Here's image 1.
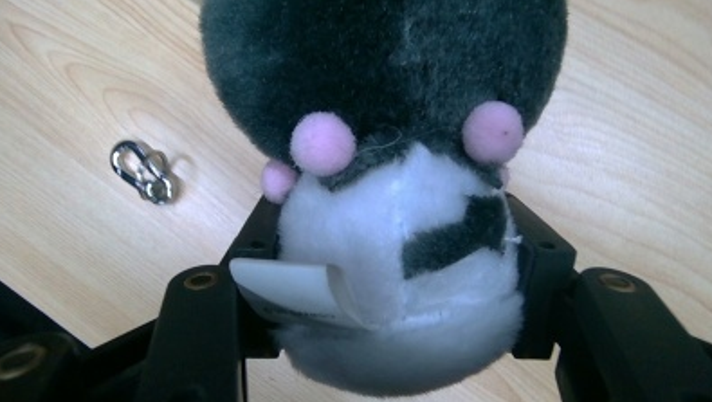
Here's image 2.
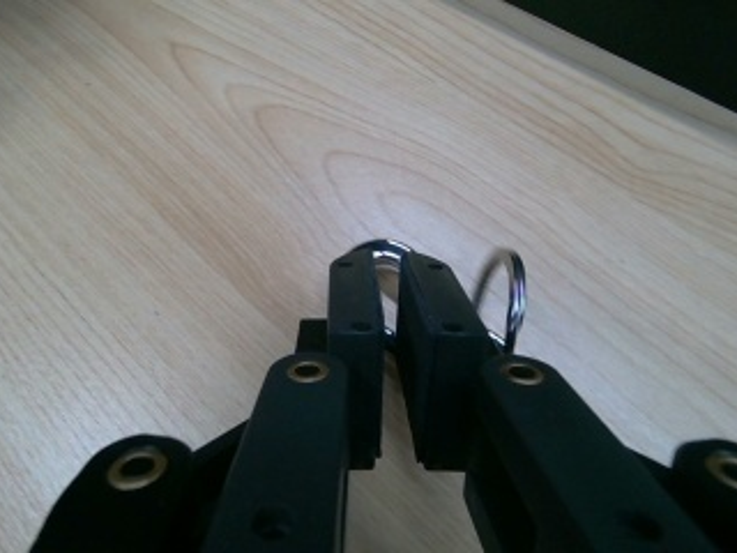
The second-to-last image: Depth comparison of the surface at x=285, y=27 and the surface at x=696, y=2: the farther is the surface at x=696, y=2.
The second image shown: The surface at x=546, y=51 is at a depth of 16 centimetres.
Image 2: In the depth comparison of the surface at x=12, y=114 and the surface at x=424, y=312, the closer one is the surface at x=424, y=312.
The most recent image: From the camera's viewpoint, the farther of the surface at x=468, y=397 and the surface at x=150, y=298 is the surface at x=150, y=298.
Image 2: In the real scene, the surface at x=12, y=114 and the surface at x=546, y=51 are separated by 17 centimetres, point to point.
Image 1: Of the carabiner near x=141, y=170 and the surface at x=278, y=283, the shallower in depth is the surface at x=278, y=283.
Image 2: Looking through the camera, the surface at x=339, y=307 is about 8 centimetres away.
